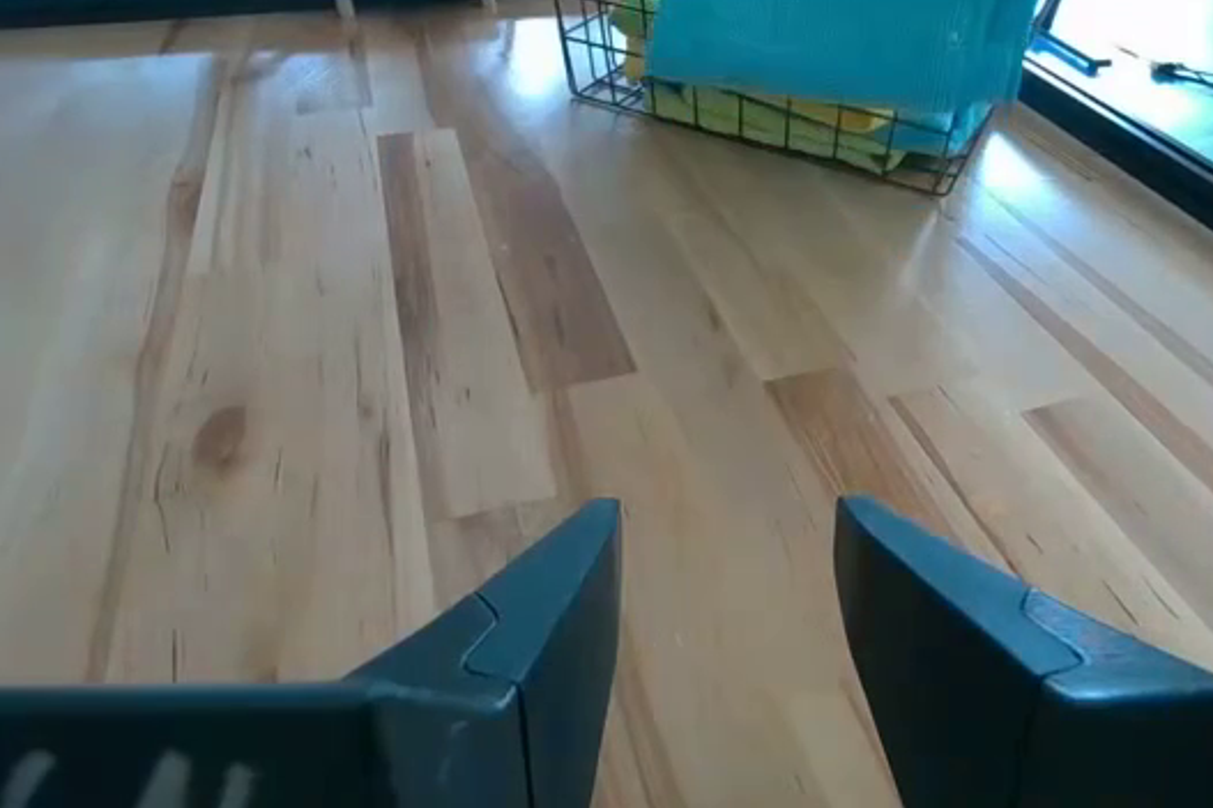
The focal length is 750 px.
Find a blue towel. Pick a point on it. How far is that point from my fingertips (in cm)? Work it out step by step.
Where the fingertips would meet: pixel (742, 531), depth ≈ 10.9 cm
Blue towel: pixel (891, 44), depth ≈ 37.6 cm
Ahead = object depth − fingertip depth = 37.6 − 10.9 = 26.7 cm
Right of the fingertips ≈ 10.2 cm
Down from the fingertips ≈ -20.0 cm
Straight-line distance = √(ahead² + right² + down²) = √(26.7² + 10.2² + (-20.0)²) = 34.9 cm
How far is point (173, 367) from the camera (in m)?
0.29
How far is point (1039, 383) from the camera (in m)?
0.30
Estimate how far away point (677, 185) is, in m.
0.40
